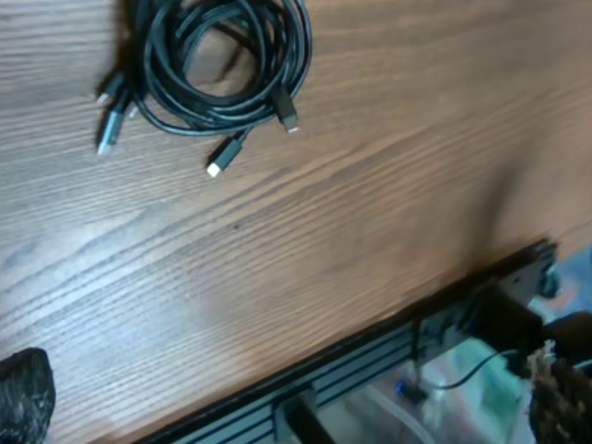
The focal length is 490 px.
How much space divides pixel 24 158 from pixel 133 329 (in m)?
0.15

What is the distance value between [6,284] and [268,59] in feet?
0.70

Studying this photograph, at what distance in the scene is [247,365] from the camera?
0.45m

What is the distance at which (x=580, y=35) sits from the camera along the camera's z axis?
50.5cm

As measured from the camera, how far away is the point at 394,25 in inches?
14.77

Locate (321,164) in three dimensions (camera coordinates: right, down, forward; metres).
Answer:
(0.021, -0.046, 0.395)

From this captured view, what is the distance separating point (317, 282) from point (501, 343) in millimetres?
215

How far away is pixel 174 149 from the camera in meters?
0.33

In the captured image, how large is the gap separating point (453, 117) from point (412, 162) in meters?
0.06

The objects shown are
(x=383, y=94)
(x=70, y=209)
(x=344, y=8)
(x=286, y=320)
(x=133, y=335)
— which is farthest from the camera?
(x=286, y=320)

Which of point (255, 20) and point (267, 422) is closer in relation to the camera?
point (255, 20)

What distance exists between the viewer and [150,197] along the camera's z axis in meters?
0.33

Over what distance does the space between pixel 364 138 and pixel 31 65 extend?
0.813 feet

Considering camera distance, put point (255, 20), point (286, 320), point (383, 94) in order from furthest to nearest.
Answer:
point (286, 320)
point (383, 94)
point (255, 20)

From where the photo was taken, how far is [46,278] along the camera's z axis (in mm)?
316

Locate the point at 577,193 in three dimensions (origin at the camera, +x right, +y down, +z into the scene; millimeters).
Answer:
(370, -38, 638)

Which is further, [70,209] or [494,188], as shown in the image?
[494,188]

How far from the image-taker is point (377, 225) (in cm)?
46.1

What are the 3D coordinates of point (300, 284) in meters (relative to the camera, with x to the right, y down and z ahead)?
(0.004, 0.055, 0.439)

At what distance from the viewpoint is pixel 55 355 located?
1.125 ft

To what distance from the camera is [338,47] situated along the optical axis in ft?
1.18

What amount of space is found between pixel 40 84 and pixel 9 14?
37 mm
